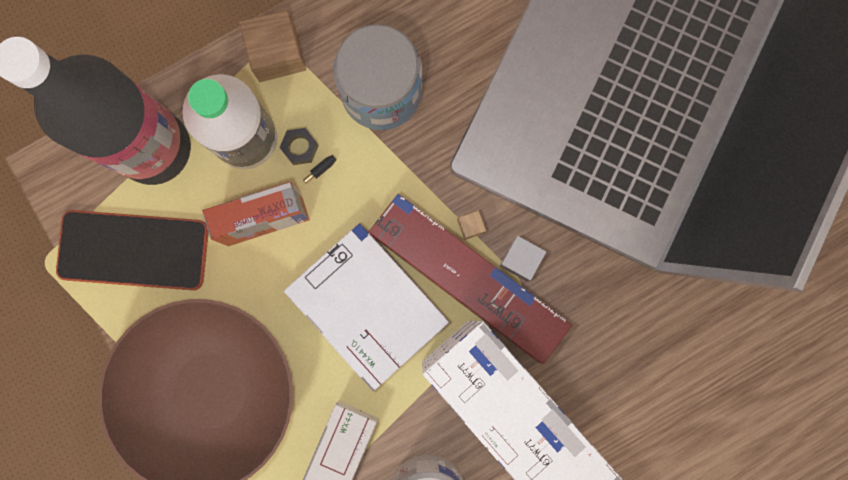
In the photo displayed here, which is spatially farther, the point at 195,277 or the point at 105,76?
the point at 195,277

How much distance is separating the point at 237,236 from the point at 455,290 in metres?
0.210

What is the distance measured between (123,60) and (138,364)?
0.922 metres

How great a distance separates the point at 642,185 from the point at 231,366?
436 mm

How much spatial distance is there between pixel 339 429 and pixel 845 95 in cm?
52.0

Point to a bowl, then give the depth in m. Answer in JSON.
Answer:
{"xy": [195, 393], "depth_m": 0.864}

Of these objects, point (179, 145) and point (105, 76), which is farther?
point (179, 145)

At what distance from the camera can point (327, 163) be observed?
87.8 centimetres

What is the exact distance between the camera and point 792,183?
730mm

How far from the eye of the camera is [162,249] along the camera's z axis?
0.872 meters

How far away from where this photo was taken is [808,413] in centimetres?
86.9

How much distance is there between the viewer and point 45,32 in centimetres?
161.6

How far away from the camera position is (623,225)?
87.3cm

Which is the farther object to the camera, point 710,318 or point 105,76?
point 710,318

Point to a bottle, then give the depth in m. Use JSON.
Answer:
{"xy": [230, 121], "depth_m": 0.758}

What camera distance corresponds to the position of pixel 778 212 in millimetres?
729

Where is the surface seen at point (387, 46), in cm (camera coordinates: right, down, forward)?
(-3.3, -17.3, 80.1)

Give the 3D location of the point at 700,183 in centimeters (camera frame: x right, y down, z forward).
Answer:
(26.7, -5.5, 86.6)

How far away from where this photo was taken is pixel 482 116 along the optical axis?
2.894ft
